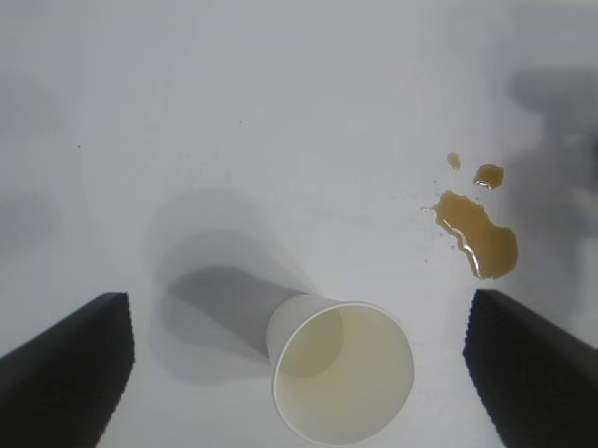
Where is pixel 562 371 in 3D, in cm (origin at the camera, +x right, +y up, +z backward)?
(4.5, -2.8, -8.5)

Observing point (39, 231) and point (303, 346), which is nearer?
point (39, 231)

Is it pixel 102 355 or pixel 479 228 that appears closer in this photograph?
pixel 102 355

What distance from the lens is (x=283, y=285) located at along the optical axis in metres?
0.31

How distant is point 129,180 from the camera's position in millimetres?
286

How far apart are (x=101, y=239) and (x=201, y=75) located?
0.12m

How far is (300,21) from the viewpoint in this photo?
31.5 cm

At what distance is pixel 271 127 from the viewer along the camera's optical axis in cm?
30.9

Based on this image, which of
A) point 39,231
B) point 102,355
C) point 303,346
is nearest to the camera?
point 102,355

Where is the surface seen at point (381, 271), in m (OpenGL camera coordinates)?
(0.052, -0.041, -0.328)

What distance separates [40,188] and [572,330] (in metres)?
0.37

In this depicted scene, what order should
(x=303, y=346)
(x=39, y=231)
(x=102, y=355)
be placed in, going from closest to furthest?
(x=102, y=355)
(x=39, y=231)
(x=303, y=346)

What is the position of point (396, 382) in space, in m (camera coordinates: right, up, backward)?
(0.049, -0.091, -0.259)

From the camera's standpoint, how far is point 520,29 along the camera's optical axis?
354 millimetres

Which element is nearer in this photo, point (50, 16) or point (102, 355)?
point (102, 355)

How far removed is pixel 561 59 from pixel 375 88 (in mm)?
149

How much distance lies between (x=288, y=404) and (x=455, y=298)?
0.15 metres

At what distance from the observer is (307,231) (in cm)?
31.5

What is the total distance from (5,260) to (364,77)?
0.24m

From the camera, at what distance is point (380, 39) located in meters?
0.33

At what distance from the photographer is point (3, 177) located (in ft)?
0.88

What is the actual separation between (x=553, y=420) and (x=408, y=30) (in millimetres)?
297

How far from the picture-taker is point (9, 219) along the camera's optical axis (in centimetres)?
27.0
